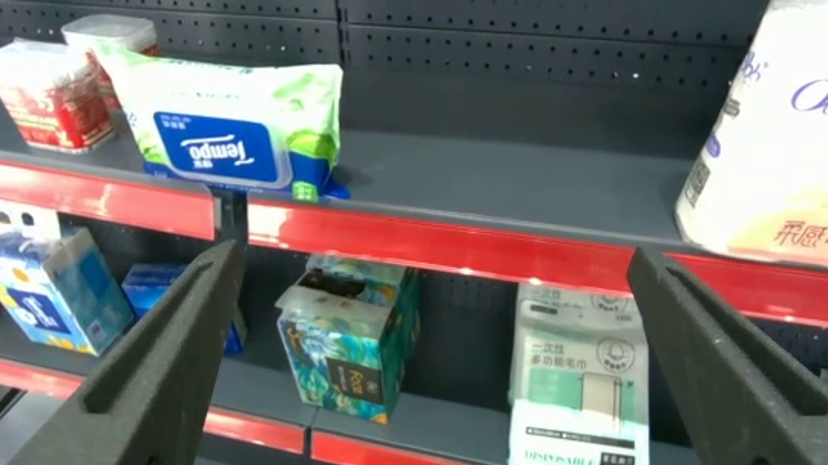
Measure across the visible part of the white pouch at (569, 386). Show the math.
Physical span: about 16.7 cm
Endpoints: (511, 381), (648, 393)
Apparent span = sqrt((648 - 511)^2 + (393 - 381)^2) = 138 px
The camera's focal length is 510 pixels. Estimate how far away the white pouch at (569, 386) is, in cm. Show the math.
Distance = focal length * physical span / apparent span = 510 * 16.7 / 138 = 61.7 cm
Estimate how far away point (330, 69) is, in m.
0.35
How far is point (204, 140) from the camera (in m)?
0.37
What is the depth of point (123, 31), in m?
0.48
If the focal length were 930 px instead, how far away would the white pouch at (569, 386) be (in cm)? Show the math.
Distance = focal length * physical span / apparent span = 930 * 16.7 / 138 = 112.5 cm
